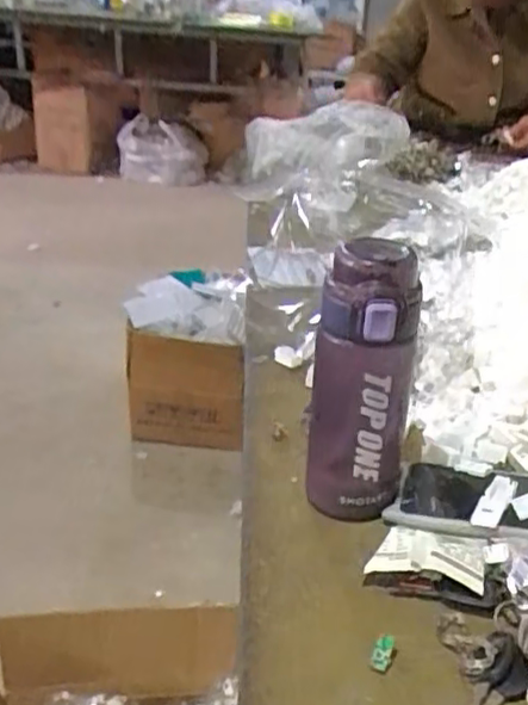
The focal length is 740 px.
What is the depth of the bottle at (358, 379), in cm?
53.6
